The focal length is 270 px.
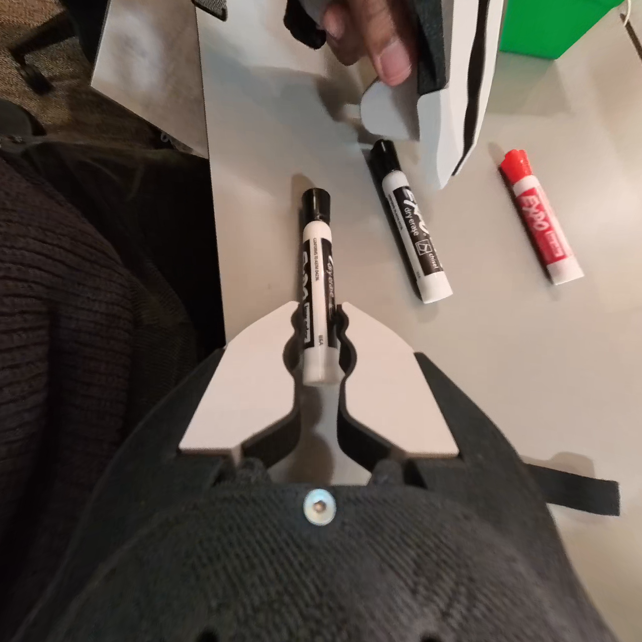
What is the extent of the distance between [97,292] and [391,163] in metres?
0.198

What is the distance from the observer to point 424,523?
4.9cm

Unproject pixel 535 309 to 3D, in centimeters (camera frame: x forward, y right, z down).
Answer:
(21.4, 17.1, -0.9)

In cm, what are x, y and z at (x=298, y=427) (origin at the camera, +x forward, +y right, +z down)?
(7.5, -0.6, 3.0)

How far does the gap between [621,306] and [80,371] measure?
1.325ft

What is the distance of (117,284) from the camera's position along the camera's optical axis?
0.152m

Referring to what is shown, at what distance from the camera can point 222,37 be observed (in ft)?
0.633

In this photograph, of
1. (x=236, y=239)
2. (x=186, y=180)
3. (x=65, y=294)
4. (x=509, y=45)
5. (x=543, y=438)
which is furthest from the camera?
(x=509, y=45)

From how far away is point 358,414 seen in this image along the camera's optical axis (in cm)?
7.3

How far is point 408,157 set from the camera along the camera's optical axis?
0.706 feet

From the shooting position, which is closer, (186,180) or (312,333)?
(312,333)

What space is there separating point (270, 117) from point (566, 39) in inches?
13.77

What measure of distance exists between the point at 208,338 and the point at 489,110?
0.334 m

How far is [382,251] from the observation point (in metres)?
0.188

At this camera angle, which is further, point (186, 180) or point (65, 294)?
point (186, 180)

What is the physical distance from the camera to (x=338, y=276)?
175 millimetres

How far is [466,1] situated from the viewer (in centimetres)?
11.7

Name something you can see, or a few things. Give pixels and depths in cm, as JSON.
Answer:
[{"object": "pale grey table", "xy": [451, 347], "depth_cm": 18.5}, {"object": "green bin", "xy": [555, 31], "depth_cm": 27.4}, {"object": "black marker", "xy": [317, 278], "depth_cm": 14.4}]
